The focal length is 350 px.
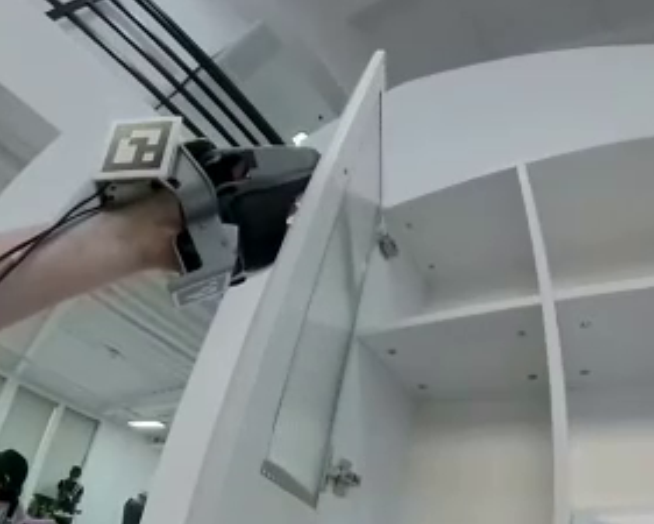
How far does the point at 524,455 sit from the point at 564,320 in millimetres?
239

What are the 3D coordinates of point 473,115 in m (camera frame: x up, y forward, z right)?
(0.626, 1.419, 0.576)

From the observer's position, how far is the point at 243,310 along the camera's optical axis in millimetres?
1425

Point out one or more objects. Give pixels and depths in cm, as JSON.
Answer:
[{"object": "cabinet", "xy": [543, 292], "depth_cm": 38.4}]

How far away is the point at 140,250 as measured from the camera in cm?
28.6

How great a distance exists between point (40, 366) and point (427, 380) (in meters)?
5.264

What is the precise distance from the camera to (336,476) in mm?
380

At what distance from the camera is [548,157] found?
571 mm

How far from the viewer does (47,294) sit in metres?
0.255

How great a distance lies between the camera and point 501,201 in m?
0.648

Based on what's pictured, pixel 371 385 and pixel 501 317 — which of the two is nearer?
pixel 501 317

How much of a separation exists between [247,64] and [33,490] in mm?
6338

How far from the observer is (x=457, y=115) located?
4.898 feet

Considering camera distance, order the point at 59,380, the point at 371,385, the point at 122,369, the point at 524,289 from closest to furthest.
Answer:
1. the point at 371,385
2. the point at 524,289
3. the point at 122,369
4. the point at 59,380

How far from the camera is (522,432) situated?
1.556 feet

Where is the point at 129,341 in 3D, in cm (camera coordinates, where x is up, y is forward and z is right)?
(-61.9, 295.8, -180.6)

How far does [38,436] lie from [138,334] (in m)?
3.751

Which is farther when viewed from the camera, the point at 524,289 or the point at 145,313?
the point at 145,313
